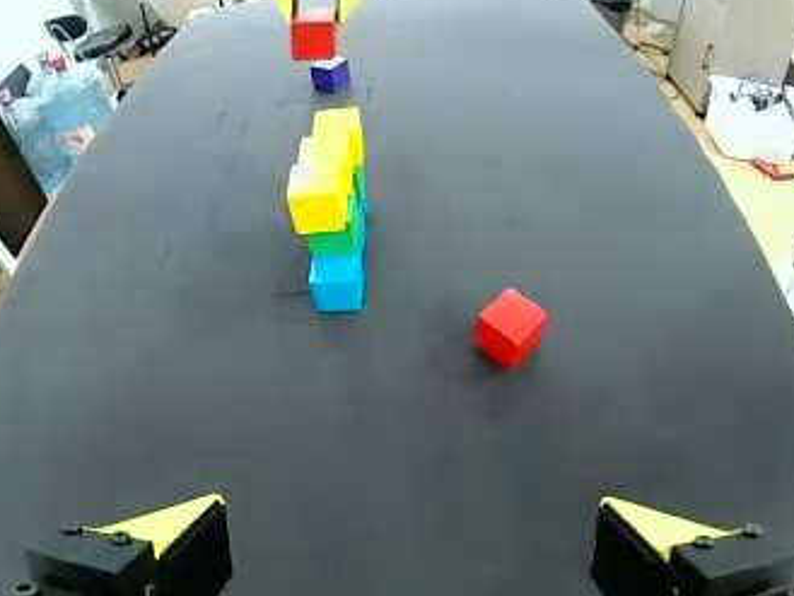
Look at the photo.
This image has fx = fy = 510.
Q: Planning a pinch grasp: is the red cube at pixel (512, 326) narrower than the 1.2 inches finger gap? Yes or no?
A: no
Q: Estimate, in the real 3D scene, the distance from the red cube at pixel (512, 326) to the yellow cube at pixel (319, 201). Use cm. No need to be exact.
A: roughly 13 centimetres
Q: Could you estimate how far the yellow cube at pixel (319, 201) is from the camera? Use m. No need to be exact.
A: roughly 0.28 metres
